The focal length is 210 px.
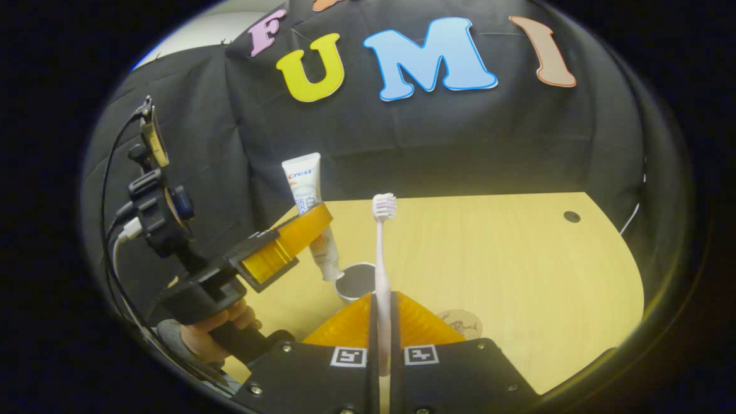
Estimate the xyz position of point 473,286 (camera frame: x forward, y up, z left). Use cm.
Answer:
(31.0, -16.5, -19.0)

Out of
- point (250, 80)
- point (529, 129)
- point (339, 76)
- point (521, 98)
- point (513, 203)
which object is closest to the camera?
point (521, 98)

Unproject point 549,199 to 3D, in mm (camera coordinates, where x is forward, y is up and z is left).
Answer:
(426, 27, -538)

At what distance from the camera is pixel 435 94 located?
0.47 m

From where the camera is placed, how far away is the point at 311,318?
1.144 feet

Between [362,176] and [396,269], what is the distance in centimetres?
47.0

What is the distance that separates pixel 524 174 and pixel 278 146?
3.292ft

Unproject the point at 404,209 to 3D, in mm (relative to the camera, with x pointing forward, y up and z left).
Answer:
(632, -10, -116)

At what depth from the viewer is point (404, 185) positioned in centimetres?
71.1

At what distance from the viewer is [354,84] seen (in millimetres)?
562

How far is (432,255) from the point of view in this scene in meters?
0.42

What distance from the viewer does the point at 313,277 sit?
464 millimetres

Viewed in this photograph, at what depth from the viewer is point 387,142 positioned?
640 mm

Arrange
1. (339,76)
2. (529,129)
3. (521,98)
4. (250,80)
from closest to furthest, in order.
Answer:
(521,98) < (529,129) < (339,76) < (250,80)

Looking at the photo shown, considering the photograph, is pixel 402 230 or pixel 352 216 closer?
pixel 402 230

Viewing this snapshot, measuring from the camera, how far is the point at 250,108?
2.597 feet

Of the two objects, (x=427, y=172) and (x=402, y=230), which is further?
(x=427, y=172)

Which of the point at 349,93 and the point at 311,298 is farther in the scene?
the point at 349,93

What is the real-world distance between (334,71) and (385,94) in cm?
22.7

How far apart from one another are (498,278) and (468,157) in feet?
1.31

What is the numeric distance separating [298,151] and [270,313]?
0.73m

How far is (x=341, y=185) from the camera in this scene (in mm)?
848

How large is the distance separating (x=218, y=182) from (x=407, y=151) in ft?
2.79
